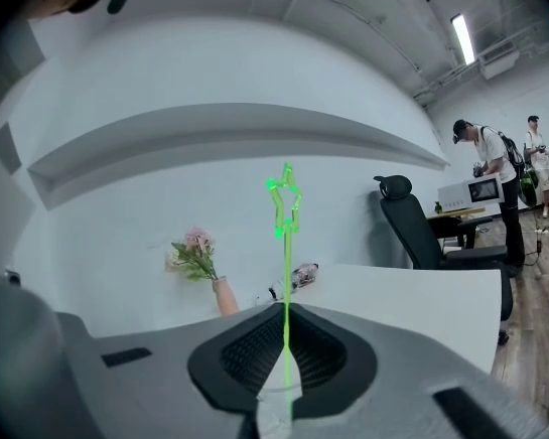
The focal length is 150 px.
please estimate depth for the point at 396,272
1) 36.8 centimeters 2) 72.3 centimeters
1
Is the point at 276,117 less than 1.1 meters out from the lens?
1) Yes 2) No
1
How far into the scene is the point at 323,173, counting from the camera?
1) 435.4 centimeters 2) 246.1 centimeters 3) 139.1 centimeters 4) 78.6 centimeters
4
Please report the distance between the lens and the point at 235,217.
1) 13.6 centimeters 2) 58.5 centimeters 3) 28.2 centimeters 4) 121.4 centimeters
2
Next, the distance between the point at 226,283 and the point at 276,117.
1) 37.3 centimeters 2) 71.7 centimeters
2
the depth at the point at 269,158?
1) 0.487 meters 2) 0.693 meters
2
